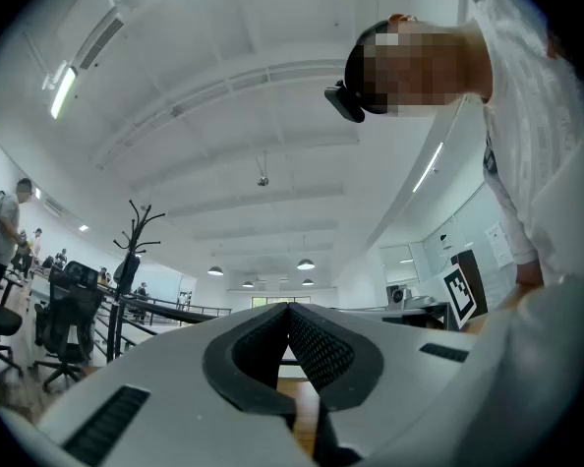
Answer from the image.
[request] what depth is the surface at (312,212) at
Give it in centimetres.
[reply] about 475 centimeters
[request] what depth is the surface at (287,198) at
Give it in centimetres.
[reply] about 420 centimeters
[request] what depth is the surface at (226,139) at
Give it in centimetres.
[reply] about 252 centimeters
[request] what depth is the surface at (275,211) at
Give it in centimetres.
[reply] about 462 centimeters
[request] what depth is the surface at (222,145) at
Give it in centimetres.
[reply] about 264 centimeters
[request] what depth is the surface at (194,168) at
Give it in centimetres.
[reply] about 303 centimeters
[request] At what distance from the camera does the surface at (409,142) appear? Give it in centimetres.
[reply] about 139 centimeters
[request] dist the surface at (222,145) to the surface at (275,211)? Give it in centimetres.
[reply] about 246 centimeters
